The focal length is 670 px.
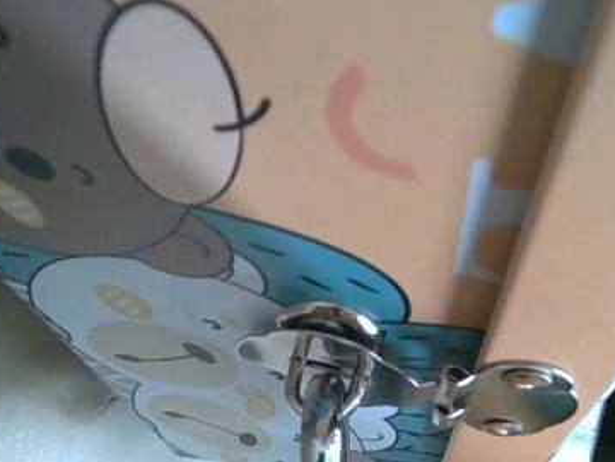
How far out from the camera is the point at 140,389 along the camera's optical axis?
0.343ft

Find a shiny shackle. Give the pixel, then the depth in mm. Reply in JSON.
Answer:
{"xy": [322, 437], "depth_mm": 66}

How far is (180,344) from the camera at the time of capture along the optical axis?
0.089 m

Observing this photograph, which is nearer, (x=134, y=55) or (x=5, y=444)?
(x=134, y=55)

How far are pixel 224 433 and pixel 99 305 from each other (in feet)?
0.118

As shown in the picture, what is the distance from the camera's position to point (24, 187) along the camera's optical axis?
6.9 cm

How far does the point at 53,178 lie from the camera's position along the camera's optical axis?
6.6 cm

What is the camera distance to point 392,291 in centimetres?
6.6

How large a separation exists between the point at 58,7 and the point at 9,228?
3.4 centimetres

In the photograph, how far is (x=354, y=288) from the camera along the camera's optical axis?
0.067m

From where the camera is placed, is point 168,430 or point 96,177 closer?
point 96,177

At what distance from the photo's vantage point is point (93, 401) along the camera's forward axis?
133 mm

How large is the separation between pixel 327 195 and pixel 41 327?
74 millimetres

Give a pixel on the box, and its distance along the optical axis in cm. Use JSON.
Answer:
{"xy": [347, 79], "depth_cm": 4.9}

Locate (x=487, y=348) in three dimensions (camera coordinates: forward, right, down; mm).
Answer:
(67, 19, 12)

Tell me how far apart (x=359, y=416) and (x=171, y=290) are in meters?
0.033

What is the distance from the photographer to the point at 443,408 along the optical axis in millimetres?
76

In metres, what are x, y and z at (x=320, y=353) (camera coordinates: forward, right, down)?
(0.072, 0.001, 0.013)

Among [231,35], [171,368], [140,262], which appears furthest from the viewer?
[171,368]
